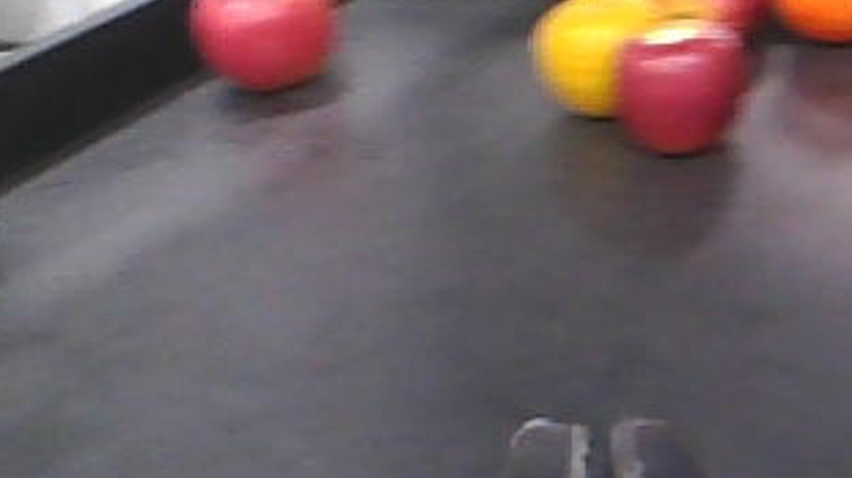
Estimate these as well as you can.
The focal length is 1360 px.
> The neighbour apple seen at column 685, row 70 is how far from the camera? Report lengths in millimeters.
773
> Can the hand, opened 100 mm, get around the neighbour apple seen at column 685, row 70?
yes
